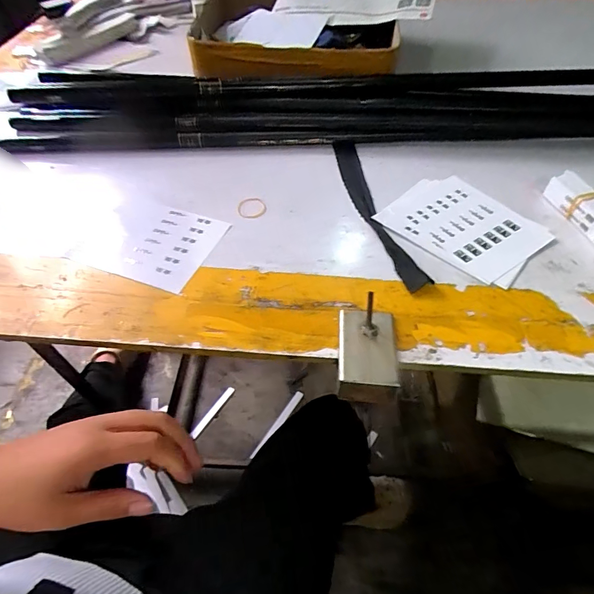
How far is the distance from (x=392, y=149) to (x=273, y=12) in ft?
1.520

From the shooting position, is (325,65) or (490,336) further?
(325,65)

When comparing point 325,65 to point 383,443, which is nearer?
point 325,65

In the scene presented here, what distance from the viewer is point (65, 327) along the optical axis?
40.7 centimetres

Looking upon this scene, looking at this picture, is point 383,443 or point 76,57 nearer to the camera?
point 76,57

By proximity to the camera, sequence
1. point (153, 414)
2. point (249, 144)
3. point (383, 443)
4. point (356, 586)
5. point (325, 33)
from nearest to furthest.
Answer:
1. point (153, 414)
2. point (249, 144)
3. point (325, 33)
4. point (356, 586)
5. point (383, 443)

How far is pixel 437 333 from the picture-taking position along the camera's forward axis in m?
0.408

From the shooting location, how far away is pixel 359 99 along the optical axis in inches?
24.86

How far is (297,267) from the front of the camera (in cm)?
46.5

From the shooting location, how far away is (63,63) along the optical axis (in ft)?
2.590

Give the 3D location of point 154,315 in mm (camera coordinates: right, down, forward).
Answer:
(-153, 20, 420)

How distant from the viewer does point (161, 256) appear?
0.478 metres

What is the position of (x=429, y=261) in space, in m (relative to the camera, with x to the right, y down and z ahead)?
(0.157, -0.042, 0.464)

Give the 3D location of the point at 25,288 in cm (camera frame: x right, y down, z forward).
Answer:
(-30.6, -1.0, 44.2)

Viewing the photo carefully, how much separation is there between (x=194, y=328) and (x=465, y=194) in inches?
15.95

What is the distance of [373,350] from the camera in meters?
0.386

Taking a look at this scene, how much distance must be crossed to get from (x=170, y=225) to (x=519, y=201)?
1.549 feet

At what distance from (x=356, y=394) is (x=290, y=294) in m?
0.130

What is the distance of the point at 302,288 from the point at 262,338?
0.079m

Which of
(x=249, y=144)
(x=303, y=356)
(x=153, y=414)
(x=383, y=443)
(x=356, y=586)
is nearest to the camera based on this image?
(x=153, y=414)

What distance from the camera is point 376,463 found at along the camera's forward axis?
3.388 ft

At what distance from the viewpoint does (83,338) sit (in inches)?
15.83

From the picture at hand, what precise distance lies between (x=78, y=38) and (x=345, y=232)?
0.781 m
